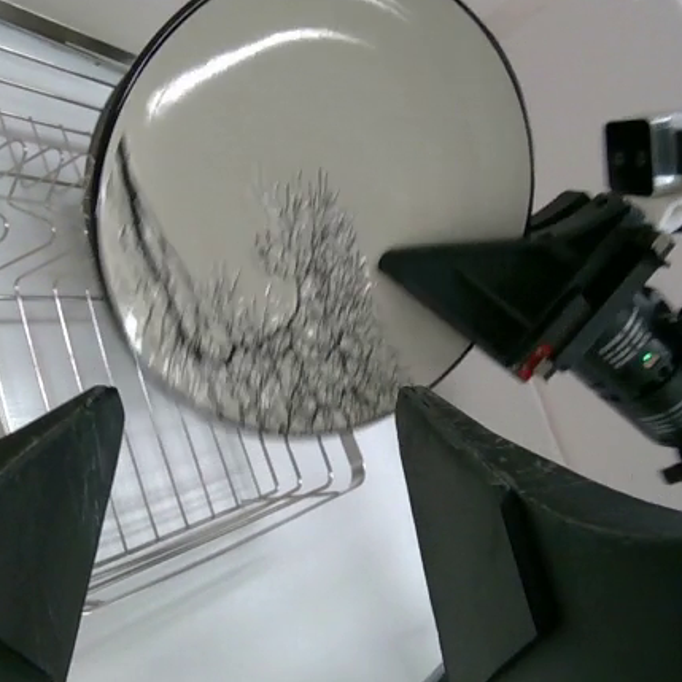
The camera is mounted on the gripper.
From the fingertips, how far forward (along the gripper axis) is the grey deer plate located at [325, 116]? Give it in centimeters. about 16.5 centimeters
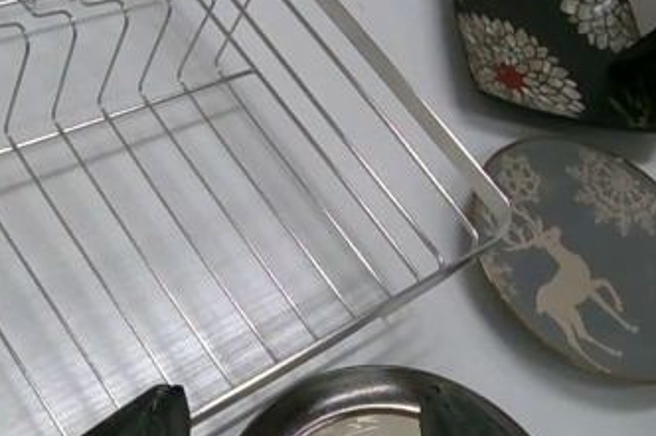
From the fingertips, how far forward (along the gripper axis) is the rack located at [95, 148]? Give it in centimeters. about 30.8 centimeters
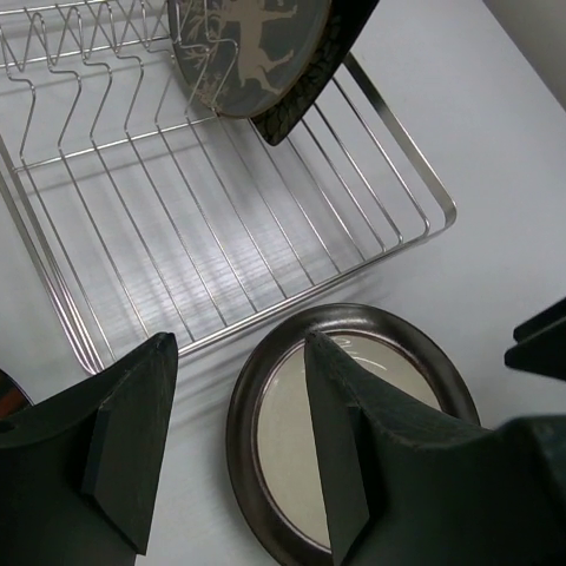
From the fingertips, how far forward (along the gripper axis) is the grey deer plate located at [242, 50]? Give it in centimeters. about 33.5 centimeters
